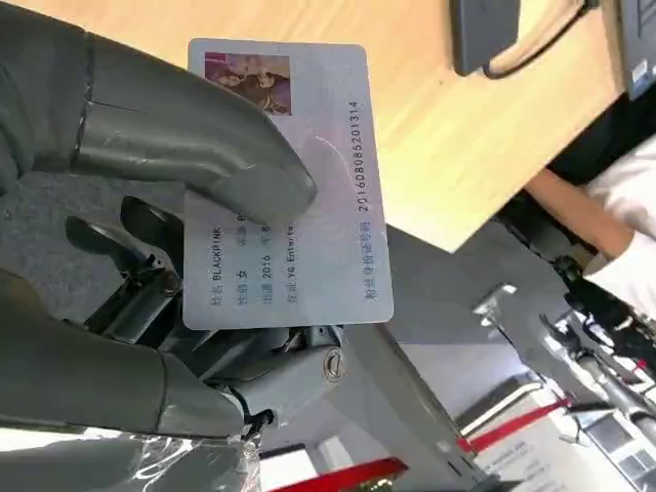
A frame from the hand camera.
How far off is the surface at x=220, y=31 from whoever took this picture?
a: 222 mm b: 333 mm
a
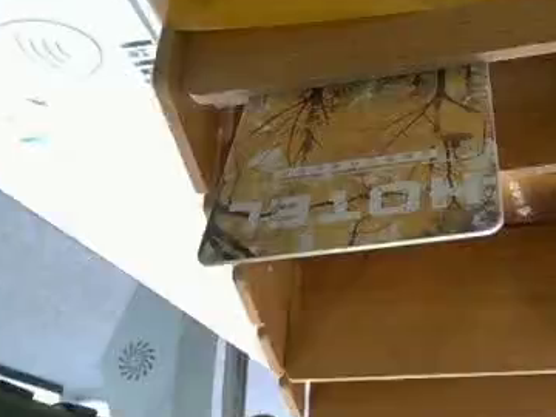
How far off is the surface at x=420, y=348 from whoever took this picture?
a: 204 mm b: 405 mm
a
